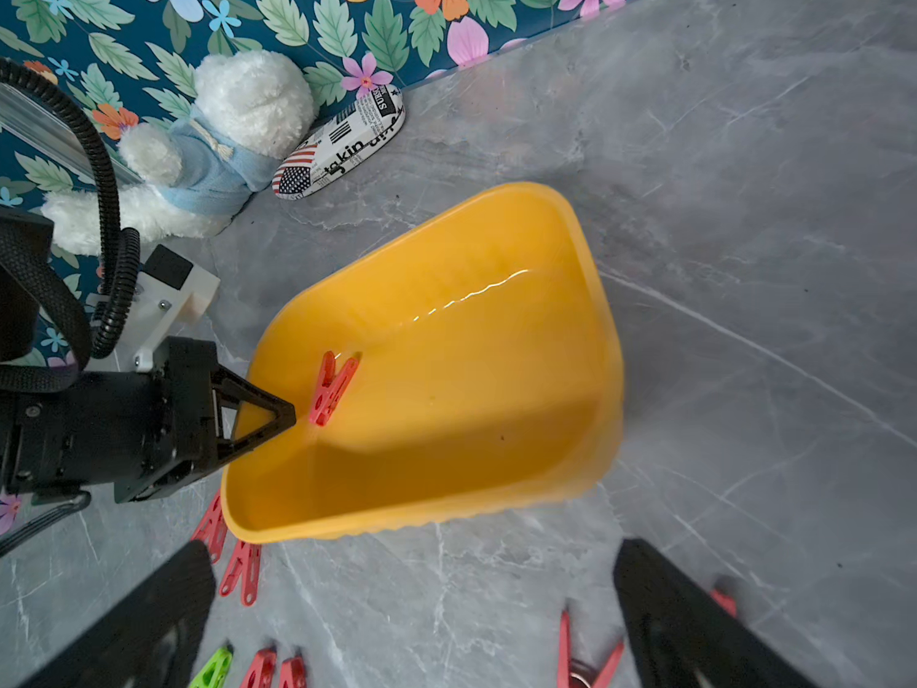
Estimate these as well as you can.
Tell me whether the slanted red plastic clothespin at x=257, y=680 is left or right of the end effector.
left

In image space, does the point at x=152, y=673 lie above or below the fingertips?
below

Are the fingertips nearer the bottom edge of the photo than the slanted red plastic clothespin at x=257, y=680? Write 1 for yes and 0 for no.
0

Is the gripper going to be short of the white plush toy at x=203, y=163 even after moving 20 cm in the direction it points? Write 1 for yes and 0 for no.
1

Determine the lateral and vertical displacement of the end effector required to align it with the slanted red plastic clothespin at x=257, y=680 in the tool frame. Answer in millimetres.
97 mm to the left / 230 mm down

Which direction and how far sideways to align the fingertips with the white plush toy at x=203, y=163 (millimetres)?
206 mm to the left

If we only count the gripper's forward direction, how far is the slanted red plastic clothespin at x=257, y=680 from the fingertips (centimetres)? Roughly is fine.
8 cm

